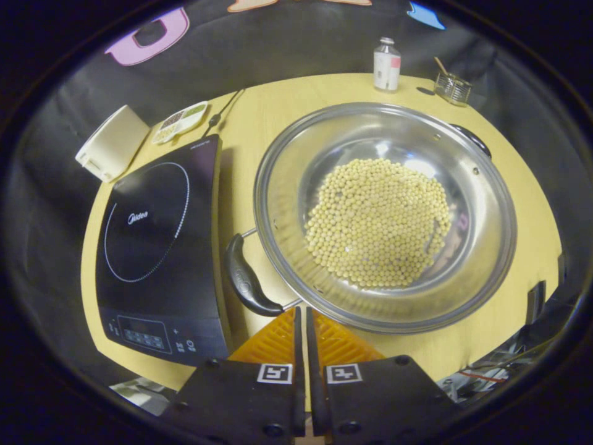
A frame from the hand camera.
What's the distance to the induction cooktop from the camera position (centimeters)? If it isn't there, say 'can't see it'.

20.4cm

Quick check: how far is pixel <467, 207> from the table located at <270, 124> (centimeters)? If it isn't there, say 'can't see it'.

36.1cm

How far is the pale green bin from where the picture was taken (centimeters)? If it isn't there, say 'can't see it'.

can't see it

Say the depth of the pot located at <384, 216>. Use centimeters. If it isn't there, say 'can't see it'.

22.1cm

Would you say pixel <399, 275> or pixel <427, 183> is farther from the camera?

pixel <427, 183>

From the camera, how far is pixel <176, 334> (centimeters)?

15.4cm

